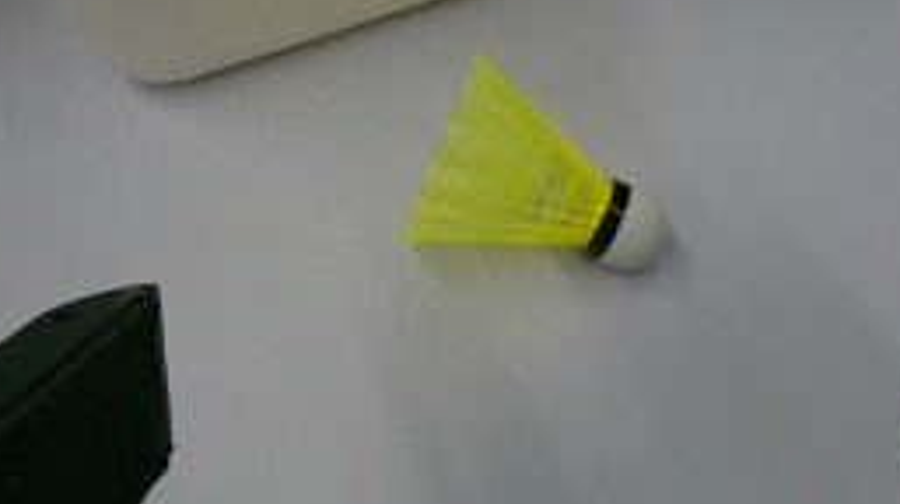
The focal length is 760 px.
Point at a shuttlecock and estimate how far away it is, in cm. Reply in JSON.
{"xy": [516, 190], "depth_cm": 23.6}
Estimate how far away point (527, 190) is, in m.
0.236
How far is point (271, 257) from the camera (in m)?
0.260
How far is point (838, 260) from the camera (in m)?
0.254
